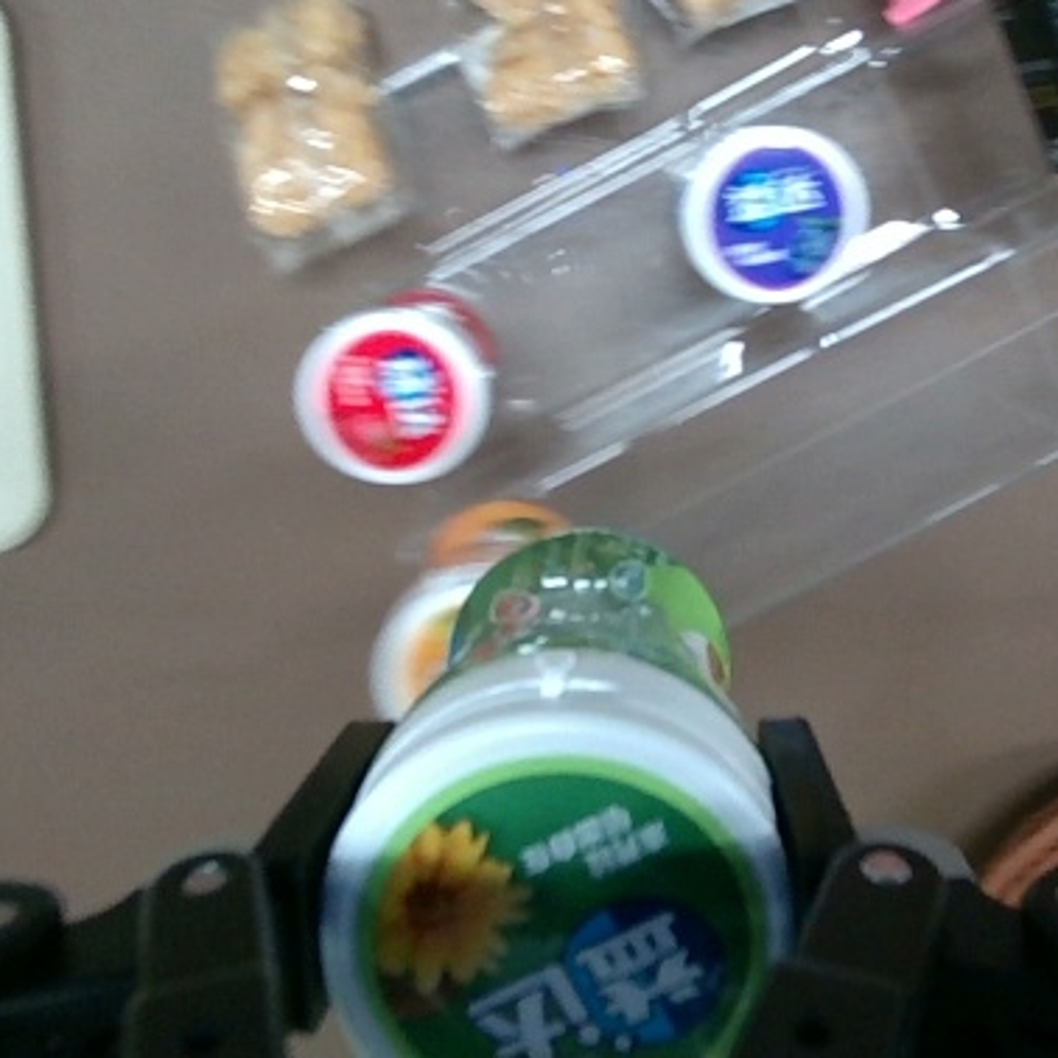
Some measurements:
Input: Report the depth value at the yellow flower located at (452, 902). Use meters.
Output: Approximately 0.120 m.
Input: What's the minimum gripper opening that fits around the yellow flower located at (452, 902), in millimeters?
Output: Somewhere near 14 mm.
